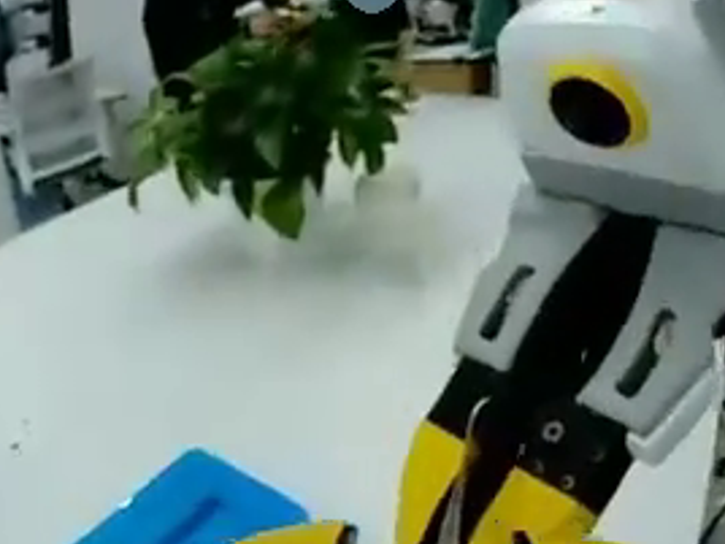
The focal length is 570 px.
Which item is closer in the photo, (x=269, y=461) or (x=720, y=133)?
(x=720, y=133)

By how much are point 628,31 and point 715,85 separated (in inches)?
0.92

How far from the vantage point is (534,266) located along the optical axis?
0.546 ft

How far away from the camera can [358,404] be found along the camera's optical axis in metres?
0.533

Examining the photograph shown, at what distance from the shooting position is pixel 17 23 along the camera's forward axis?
4058mm

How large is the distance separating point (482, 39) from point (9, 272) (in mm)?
1612

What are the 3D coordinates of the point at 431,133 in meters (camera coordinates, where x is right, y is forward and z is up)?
(0.163, 1.340, 0.332)

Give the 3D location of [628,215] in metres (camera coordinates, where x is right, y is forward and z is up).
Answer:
(0.078, 0.154, 0.016)

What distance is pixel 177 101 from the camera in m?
0.737

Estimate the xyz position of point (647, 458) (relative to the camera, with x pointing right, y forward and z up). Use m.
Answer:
(0.068, 0.122, -0.047)

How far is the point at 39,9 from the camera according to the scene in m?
4.178

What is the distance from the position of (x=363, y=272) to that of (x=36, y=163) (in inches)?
91.98

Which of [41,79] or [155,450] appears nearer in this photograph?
[155,450]

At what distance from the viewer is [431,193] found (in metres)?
0.994

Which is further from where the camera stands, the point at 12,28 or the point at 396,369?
the point at 12,28

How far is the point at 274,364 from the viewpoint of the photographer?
600mm

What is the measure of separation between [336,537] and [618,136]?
10.8 cm

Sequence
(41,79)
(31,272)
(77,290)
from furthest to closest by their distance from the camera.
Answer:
(41,79)
(31,272)
(77,290)

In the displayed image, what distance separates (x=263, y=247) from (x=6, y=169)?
2.126 m

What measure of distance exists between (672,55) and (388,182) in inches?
22.43

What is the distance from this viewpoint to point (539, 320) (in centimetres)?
15.7

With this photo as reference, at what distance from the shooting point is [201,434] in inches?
20.09

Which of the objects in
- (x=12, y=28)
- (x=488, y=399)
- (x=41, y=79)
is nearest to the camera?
(x=488, y=399)
